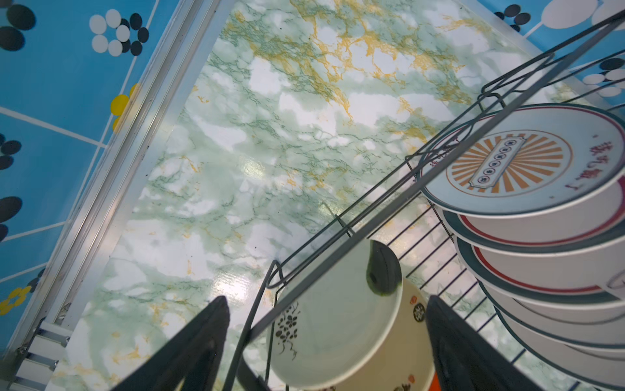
Relative to the end effector, the cream plate seen at 550,156 falls on the right.
The cream plate seen at 550,156 lies ahead of the gripper tips, along the gripper axis, by 130 millimeters.
For the arm to point straight at the cream plate seen at 550,156, its up/down shift in the gripper's own frame is 17 millimeters up.
